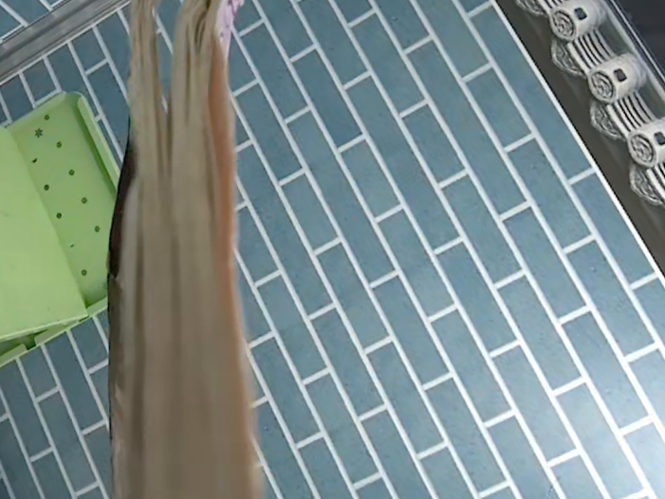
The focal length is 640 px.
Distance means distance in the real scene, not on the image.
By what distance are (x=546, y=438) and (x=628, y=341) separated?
0.134 m

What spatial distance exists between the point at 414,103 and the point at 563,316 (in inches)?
10.99

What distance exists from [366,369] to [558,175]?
303 millimetres

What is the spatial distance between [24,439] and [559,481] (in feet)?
2.119

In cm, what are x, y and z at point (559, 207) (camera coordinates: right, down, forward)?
(24.1, -4.7, 82.2)

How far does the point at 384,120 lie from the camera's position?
0.819 m

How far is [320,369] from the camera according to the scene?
0.812 metres

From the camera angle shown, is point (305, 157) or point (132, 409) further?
point (305, 157)

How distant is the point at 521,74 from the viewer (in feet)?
2.711

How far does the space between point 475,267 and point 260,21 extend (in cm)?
38.5

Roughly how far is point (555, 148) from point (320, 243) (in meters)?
0.284

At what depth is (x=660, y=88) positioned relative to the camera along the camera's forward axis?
2.715ft

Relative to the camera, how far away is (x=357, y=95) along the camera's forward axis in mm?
818

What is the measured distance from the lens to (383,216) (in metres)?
0.816

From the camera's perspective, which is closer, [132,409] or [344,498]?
[132,409]

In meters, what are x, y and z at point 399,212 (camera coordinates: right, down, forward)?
(0.069, -0.042, 0.816)

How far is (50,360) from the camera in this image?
31.36 inches

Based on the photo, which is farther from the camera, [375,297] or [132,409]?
[375,297]

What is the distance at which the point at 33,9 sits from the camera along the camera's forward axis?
0.754 meters

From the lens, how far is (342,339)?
81.3cm

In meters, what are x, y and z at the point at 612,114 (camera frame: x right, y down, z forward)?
(0.299, -0.146, 0.827)
